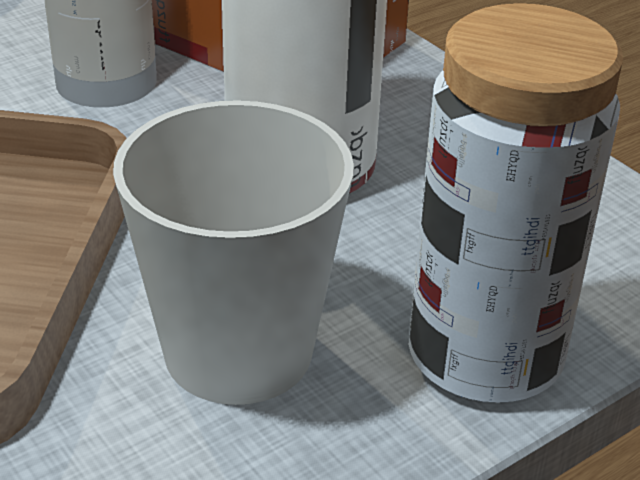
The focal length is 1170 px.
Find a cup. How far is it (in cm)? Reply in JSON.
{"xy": [235, 281], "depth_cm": 38.1}
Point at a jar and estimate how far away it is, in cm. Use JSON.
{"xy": [511, 197], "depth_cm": 37.0}
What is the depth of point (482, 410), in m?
0.431
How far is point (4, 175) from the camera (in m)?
0.534
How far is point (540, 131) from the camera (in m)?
0.358
